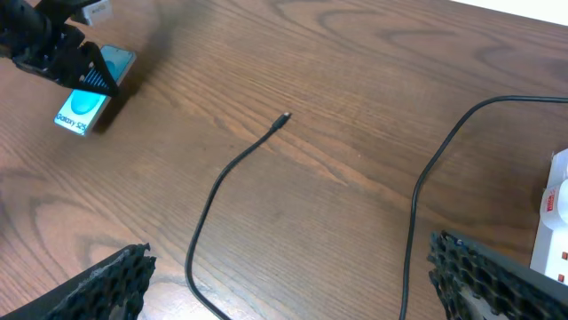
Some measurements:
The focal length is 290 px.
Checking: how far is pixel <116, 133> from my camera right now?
Roughly 42.7 centimeters.

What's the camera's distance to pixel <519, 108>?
Roughly 36.0 centimeters.

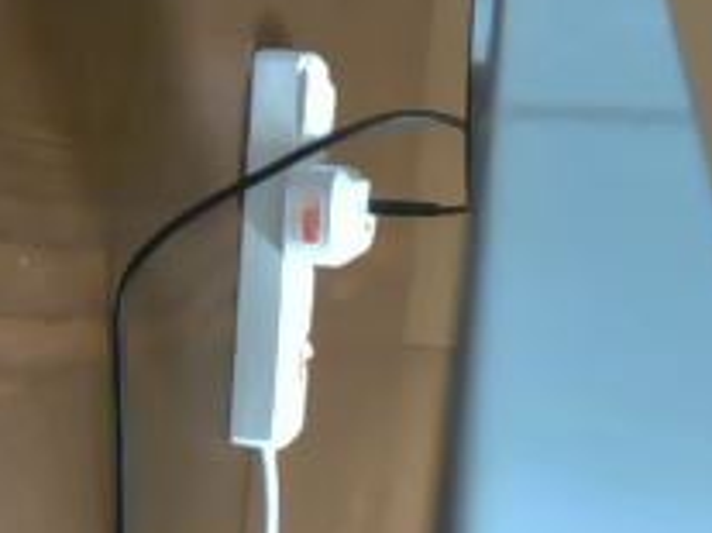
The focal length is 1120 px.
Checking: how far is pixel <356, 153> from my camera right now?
Roughly 78.5 centimeters.

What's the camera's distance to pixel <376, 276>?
Roughly 88.2 centimeters.

